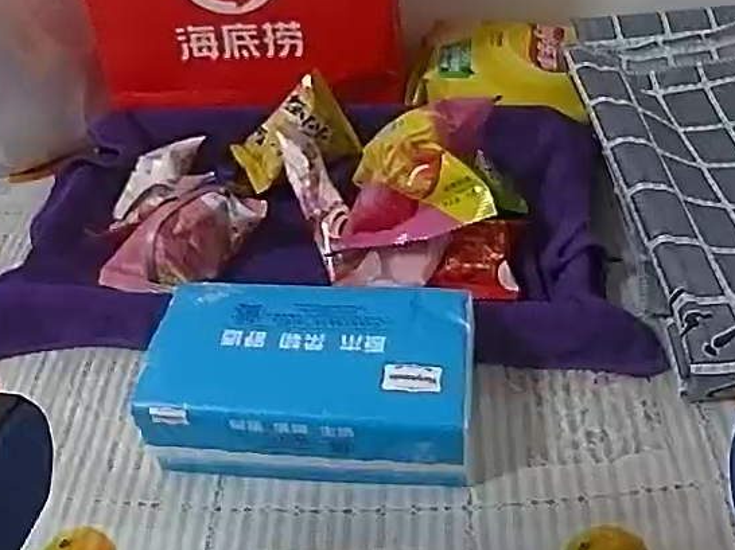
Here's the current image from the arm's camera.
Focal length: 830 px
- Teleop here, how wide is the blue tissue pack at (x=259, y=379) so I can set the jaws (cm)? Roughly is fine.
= 9
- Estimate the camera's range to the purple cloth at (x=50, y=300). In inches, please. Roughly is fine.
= 18
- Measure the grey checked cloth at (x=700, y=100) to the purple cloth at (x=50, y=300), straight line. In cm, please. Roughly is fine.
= 46
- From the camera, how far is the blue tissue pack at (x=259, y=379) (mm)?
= 364
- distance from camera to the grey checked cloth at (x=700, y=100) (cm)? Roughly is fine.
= 58
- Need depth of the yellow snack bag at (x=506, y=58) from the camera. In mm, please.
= 626
